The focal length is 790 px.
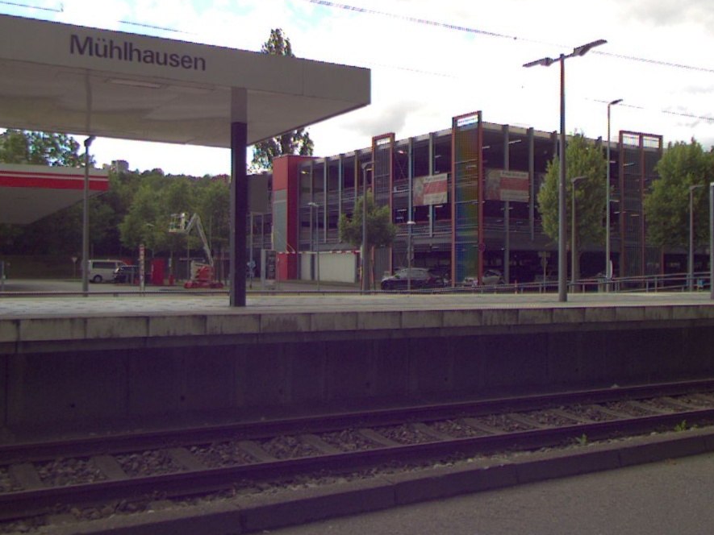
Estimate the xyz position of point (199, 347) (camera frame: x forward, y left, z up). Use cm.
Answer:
(868, 174, -85)

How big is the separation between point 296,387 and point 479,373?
9.12ft

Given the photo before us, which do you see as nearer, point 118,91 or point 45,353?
point 45,353

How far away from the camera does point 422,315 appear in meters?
9.37

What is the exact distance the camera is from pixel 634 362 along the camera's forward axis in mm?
12454

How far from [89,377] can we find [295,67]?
394 cm

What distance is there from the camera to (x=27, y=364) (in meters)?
7.70

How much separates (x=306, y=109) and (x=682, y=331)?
7218 millimetres

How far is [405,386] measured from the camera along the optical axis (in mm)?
10082

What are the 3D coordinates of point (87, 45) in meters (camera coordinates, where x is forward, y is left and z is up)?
(7.74, 2.69, 2.13)

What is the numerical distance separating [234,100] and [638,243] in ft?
192

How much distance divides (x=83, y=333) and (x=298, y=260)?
2660 inches

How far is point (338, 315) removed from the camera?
8.76 meters

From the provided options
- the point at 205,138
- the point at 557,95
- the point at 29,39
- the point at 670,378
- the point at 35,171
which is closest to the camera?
the point at 29,39

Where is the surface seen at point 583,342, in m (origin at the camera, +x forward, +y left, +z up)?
(11.85, -3.30, -1.04)

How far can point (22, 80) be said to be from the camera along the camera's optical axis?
841 centimetres

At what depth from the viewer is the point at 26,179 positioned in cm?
3619

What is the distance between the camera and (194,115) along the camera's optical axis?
34.4ft

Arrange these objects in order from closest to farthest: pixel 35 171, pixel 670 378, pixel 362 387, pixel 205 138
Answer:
1. pixel 362 387
2. pixel 670 378
3. pixel 205 138
4. pixel 35 171

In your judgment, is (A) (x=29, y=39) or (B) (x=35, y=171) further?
(B) (x=35, y=171)

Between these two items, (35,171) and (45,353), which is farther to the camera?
(35,171)

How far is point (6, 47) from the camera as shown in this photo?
729 centimetres

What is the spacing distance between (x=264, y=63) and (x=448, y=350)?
430 centimetres
